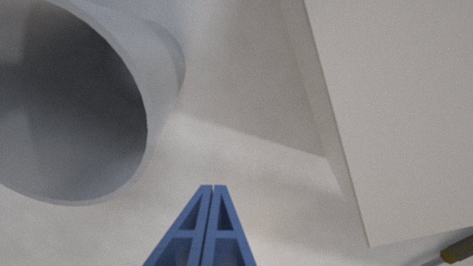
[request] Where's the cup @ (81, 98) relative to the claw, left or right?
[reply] Left.
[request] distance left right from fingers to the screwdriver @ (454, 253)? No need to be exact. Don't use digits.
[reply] Right: one hundred ninety-eight millimetres.
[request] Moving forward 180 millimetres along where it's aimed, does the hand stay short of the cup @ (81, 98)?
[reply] Nope.
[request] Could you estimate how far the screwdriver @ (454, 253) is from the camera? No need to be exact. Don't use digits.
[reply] Two hundred thirty-seven millimetres.
